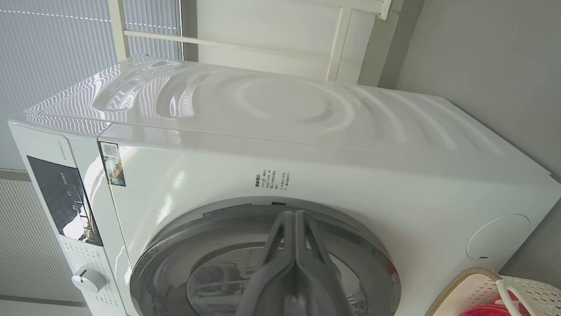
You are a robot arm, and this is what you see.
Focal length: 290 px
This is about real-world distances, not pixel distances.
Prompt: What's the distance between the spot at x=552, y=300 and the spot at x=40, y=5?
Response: Approximately 1609 mm

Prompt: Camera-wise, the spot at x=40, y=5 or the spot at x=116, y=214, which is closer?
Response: The spot at x=116, y=214

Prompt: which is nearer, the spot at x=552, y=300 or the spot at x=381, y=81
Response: The spot at x=552, y=300

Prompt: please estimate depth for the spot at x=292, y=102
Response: Approximately 585 mm

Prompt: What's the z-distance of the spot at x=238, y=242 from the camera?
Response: Approximately 422 mm

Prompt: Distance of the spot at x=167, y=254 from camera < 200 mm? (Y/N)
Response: N

